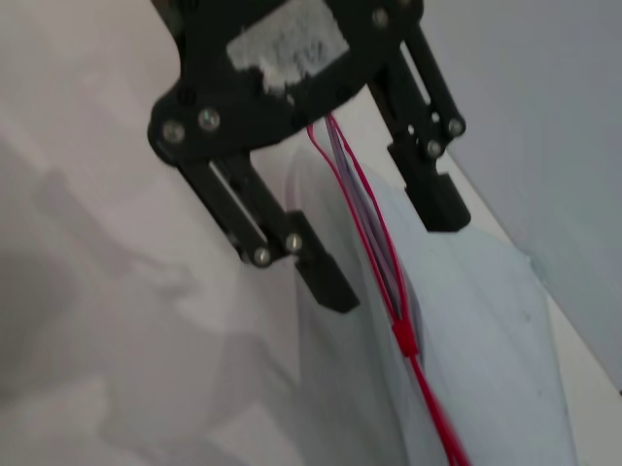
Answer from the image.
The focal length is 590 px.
**Question:** Is pixel (489,361) nearer the camera than pixel (526,270), or is it the reverse?
A) pixel (489,361) B) pixel (526,270)
**Answer:** A)

**Question:** I'm checking: pixel (427,167) further than 13 in from the camera?
A) Yes B) No
**Answer:** B)

**Question:** Estimate the extra distance from the camera to pixel (547,201) compared with pixel (148,284).
A) 12.1 in B) 5.7 in
**Answer:** B)

**Question:** Give the depth of pixel (16,147) relative to the camera.
A) 76.4 in B) 41.4 in C) 22.4 in D) 12.1 in
**Answer:** D)

**Question:** I need to know: is pixel (204,390) over 30 in from the camera?
A) No B) Yes
**Answer:** A)

**Question:** Between pixel (148,284) and pixel (526,270), what's the distance?
A) 17.2 in B) 11.3 in
**Answer:** B)

**Question:** Please determine how far apart pixel (16,147) and pixel (204,390) are.
A) 6.4 in B) 4.2 in C) 9.6 in
**Answer:** A)

